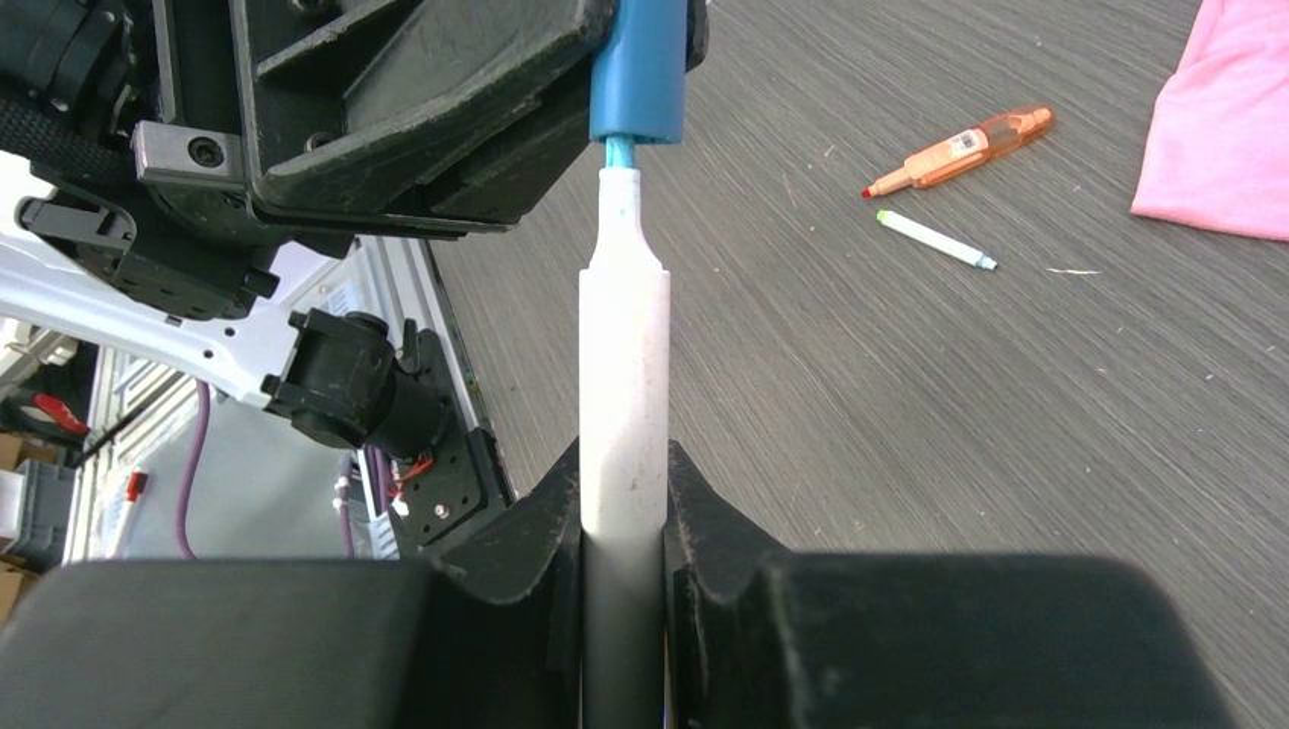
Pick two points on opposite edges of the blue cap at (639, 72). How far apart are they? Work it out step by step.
Actual size ≈ 1.2 cm
Edges: (593, 72), (686, 72)
Size in the image = 686 - 593 = 93 px
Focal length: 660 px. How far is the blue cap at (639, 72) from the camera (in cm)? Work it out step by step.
Distance = focal length · actual size / size in the image = 660 · 1.2 / 93 = 8.5 cm
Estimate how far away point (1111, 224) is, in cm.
36.2
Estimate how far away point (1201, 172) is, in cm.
34.0
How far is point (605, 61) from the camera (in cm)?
8.3
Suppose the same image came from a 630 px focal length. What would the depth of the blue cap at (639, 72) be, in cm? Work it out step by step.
Distance = focal length · actual size / size in the image = 630 · 1.2 / 93 = 8.1 cm
